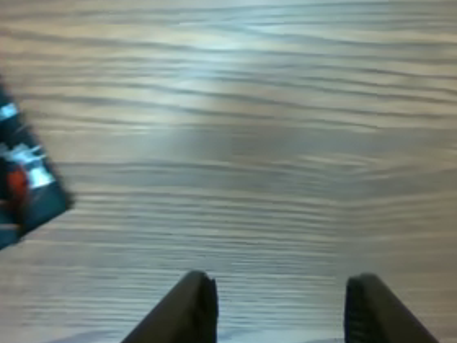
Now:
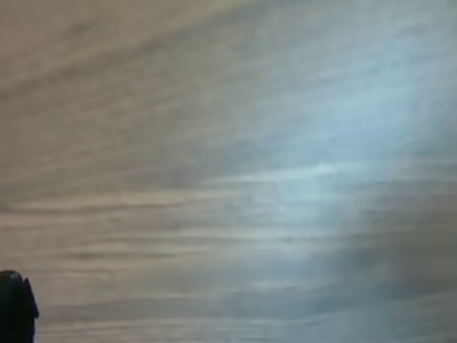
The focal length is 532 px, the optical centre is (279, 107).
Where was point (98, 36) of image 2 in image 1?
out of view
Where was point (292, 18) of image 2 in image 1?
out of view
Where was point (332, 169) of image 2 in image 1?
[419, 35]
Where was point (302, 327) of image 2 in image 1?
[358, 209]
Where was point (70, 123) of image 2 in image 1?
out of view
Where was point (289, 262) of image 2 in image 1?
[354, 135]
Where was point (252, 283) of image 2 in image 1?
[306, 155]
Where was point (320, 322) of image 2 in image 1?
[378, 205]
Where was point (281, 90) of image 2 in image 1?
out of view
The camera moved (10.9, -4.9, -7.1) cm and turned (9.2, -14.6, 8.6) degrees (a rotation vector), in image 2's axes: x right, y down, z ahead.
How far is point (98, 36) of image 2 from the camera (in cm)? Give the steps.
In image 1: out of view, so can't triangulate
Estimated depth ≈ 37.5 cm
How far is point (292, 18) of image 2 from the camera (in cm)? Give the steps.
In image 1: out of view, so can't triangulate
Estimated depth ≈ 34.7 cm
